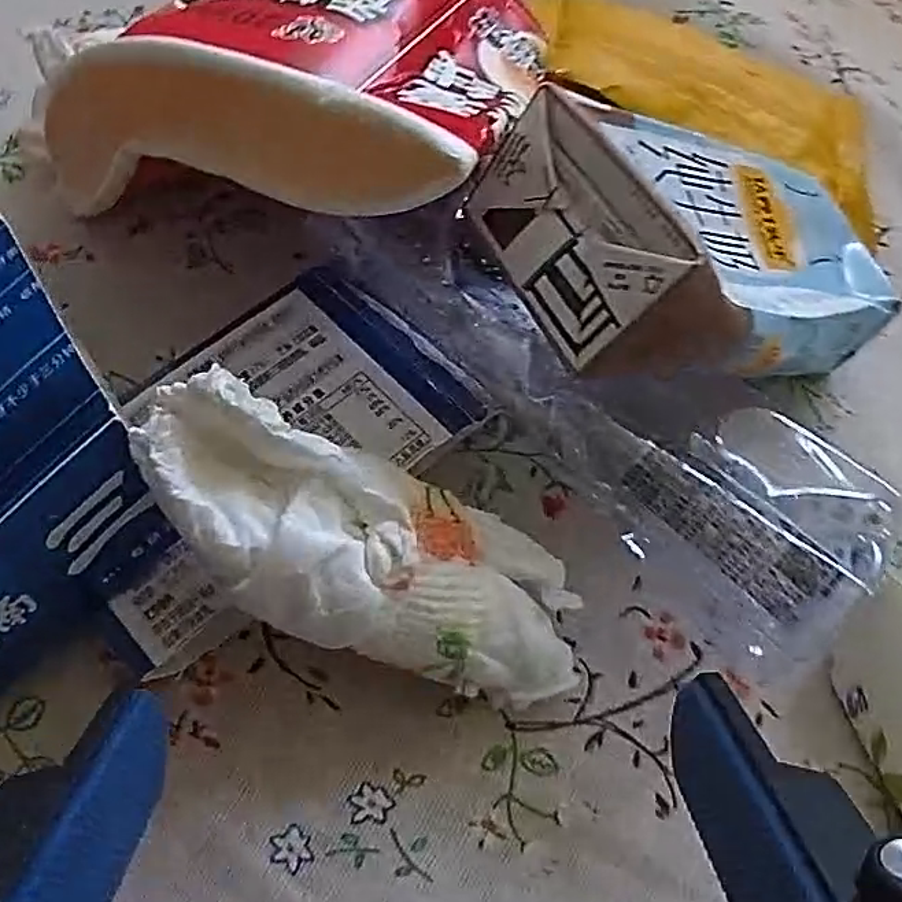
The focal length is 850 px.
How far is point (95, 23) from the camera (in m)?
0.268
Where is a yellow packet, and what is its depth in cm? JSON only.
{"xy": [712, 95], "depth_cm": 23.7}
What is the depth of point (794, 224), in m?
0.193
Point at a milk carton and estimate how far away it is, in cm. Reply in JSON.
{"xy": [698, 246], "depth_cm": 13.0}
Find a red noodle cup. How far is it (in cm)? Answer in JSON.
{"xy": [300, 81], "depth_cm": 13.2}
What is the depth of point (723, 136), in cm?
23.5
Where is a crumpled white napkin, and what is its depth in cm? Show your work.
Pixel: (355, 533)
Endpoints: (300, 640), (397, 466)
Size in pixels = sqrt((397 - 300)^2 + (640 - 466)^2) = 199 px
True size ≈ 3.4 cm
Distance from the camera = focal length * true size / size in pixels = 850 * 3.4 / 199 = 14.5 cm
